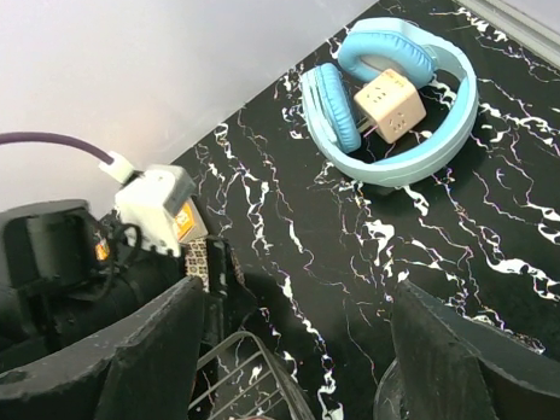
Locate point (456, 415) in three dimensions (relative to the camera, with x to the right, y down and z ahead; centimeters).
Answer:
(3.3, 3.8, 8.4)

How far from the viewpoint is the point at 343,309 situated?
0.50 metres

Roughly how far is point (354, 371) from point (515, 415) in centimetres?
41.9

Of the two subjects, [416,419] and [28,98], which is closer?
[416,419]

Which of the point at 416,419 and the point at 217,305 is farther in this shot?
the point at 217,305

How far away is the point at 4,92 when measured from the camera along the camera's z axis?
0.64 metres

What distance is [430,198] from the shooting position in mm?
510

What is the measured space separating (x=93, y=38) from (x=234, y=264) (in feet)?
1.31

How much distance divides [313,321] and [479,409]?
0.44 m

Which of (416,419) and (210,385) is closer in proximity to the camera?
(416,419)

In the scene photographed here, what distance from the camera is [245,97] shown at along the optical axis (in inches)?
30.33

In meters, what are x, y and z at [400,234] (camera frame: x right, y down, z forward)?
(0.130, 0.027, 0.507)

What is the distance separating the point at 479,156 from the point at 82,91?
1.746 feet

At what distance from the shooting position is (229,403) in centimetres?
51.0

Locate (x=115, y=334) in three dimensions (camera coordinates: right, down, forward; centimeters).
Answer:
(-3.5, 2.7, 10.1)

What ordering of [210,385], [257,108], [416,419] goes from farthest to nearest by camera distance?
[257,108]
[210,385]
[416,419]

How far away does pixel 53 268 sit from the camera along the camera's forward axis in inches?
12.76

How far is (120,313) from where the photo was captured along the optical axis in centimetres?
36.5

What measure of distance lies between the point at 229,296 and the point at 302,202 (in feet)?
0.71

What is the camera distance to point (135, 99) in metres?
0.71

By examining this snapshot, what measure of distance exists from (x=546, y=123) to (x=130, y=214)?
1.380ft

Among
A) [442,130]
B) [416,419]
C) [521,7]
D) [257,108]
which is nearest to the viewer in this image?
[416,419]

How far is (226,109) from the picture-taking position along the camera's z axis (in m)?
0.77
